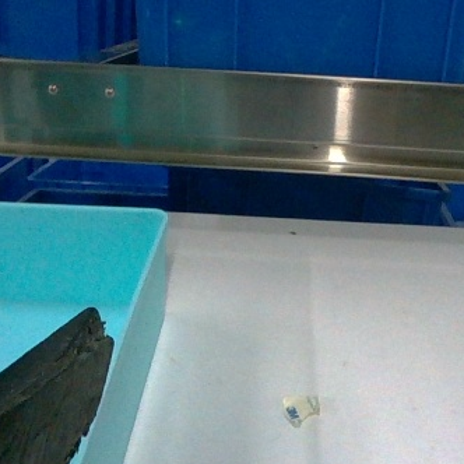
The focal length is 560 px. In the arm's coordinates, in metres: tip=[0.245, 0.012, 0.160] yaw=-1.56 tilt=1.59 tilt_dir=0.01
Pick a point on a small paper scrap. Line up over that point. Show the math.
Small paper scrap: pixel (302, 411)
Where the gripper would land: below the image
Error right in the image ≈ 0.005 m
Error up in the image ≈ 0.203 m
Image right, in the arm's axes = (cos(yaw), sin(yaw)) = (cos(-1.56), sin(-1.56)) = (0.011, -1.000)
Image up, in the arm's axes = (-sin(yaw), cos(yaw)) = (1.000, 0.011)
Move = error right * image right + error up * image up = 0.005 * (0.011, -1.000) + 0.203 * (1.000, 0.011) = (0.203, -0.003) m
Target = tip + move = (0.245, 0.012) + (0.203, -0.003) = (0.448, 0.009) m
Length of the move = sqrt(0.203^2 + (-0.003)^2) = 0.203 m
Lined up to begin with (within 0.02 m)? 0.203 >= 0.02, so no
